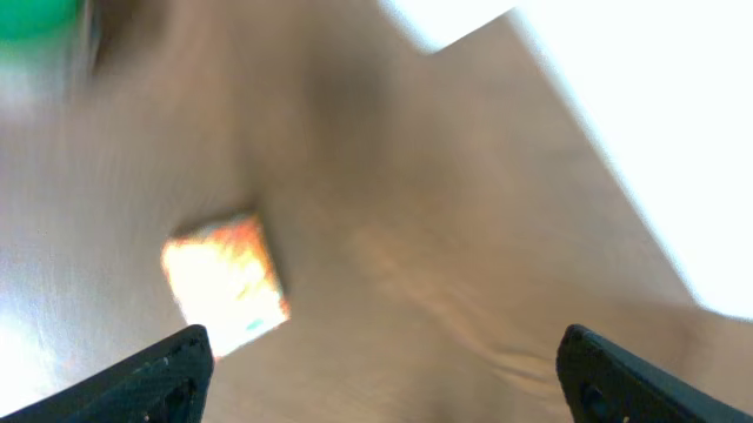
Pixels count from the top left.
<question>Sideways distance, fingertips to the green lid?</question>
<answer>13.7 cm left to line up with the green lid.</answer>
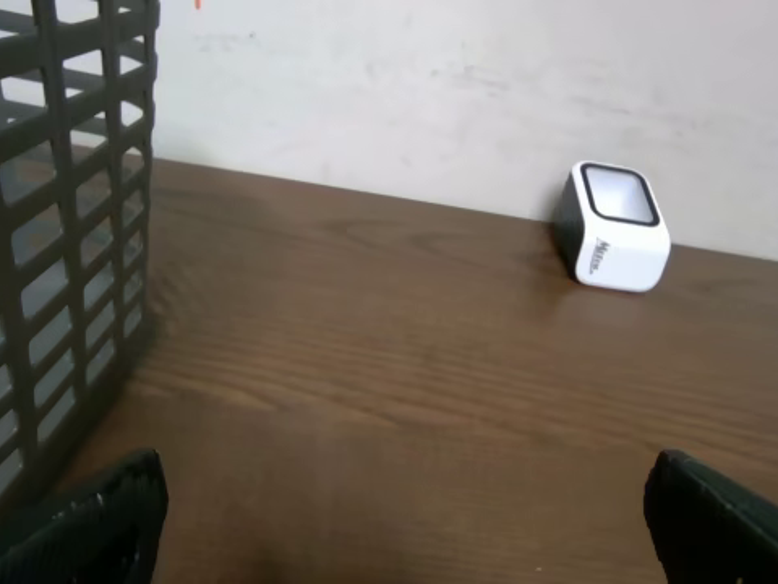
<question>Sideways distance, fingertips to the white barcode scanner?</question>
<answer>18.9 cm right to line up with the white barcode scanner.</answer>
